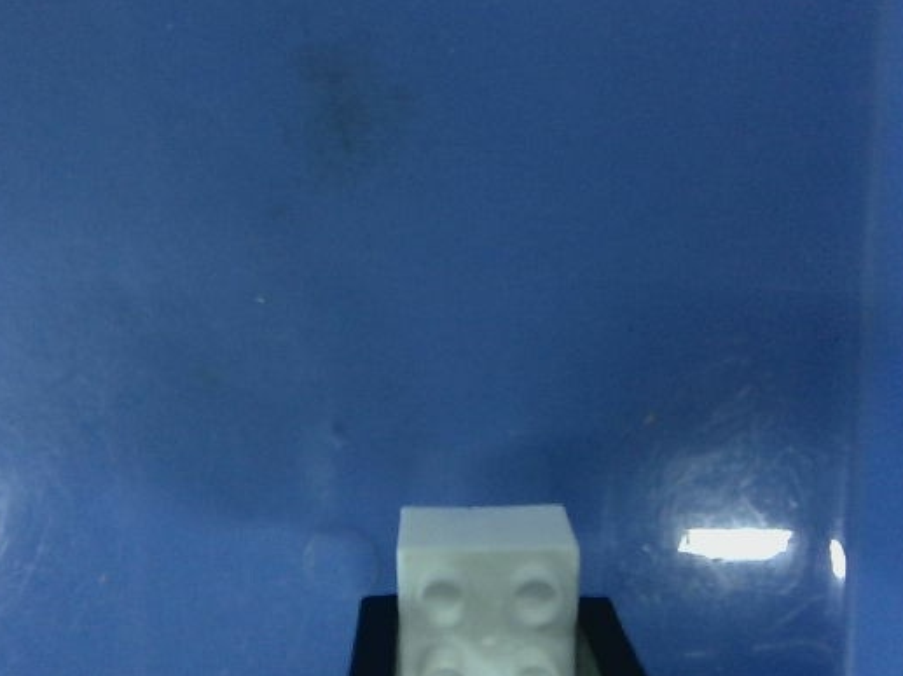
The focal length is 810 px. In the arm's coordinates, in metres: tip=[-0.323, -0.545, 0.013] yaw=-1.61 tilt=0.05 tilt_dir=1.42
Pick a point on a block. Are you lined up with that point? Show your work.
Block: pixel (486, 572)
Going straight down, the gripper lands at: (491, 600)
Gap right in the picture ≈ -0.001 m
Gap up in the picture ≈ 0.021 m
Picture right, in the arm's axes = (cos(yaw), sin(yaw)) = (cos(-1.61), sin(-1.61)) = (-0.039, -0.999)
Picture up, in the arm's axes = (-sin(yaw), cos(yaw)) = (0.999, -0.039)
Move = gap right · picture right + gap up · picture up = -0.001 · (-0.039, -0.999) + 0.021 · (0.999, -0.039) = (0.021, 0.000) m
Goal = tip + move = (-0.323, -0.545) + (0.021, 0.000) = (-0.302, -0.545) m
Length of the move = √(0.021² + 0.000²) = 0.021 m
Lined up (within 0.02 m)? 0.021 ≥ 0.02, so no
